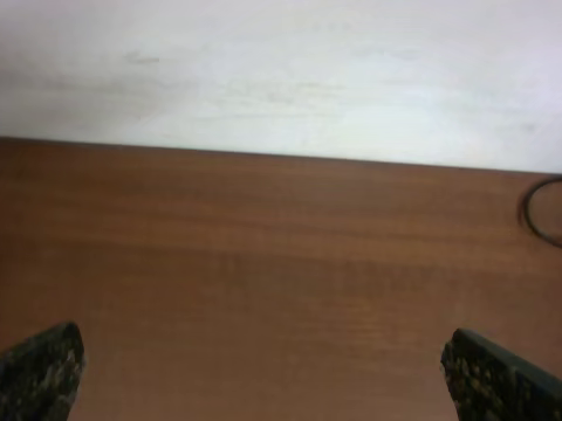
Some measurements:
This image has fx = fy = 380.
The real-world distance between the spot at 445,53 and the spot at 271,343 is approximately 37cm.
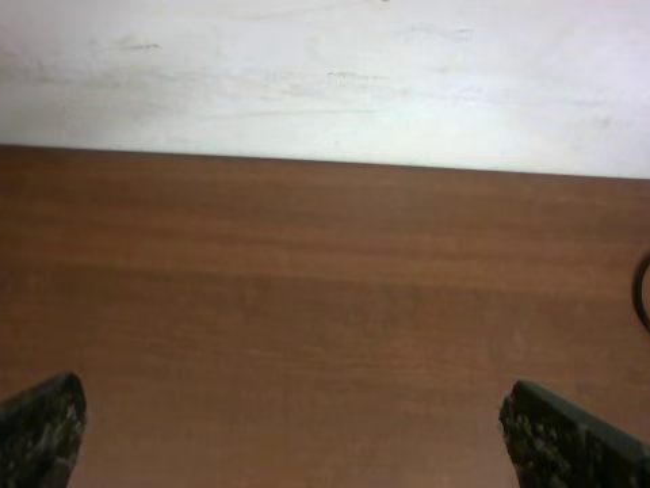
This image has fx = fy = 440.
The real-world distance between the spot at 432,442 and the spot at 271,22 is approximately 41cm.
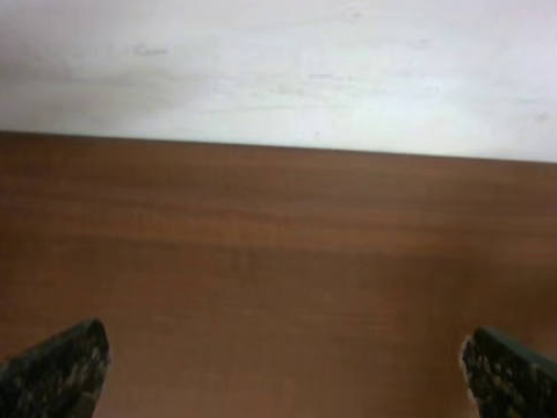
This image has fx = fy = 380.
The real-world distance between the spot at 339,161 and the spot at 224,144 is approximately 17cm.
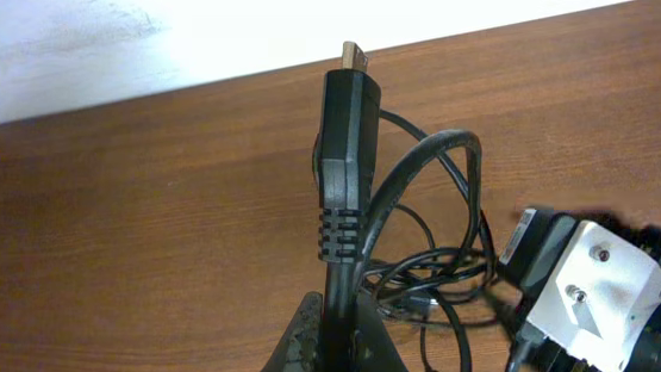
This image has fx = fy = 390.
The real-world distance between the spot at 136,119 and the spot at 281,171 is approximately 28cm.
